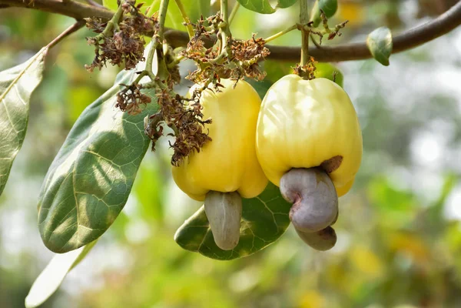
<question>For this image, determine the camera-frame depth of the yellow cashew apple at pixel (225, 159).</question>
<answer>0.467 m.</answer>
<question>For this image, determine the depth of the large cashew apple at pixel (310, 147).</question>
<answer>0.447 m.</answer>
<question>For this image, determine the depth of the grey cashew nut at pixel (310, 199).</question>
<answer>0.446 m.</answer>
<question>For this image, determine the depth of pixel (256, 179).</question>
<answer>0.482 m.</answer>
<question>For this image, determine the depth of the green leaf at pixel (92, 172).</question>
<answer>0.497 m.</answer>
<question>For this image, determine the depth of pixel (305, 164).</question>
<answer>0.453 m.</answer>
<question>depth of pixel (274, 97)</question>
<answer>0.465 m.</answer>
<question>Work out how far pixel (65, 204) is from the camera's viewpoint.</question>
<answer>0.493 m.</answer>
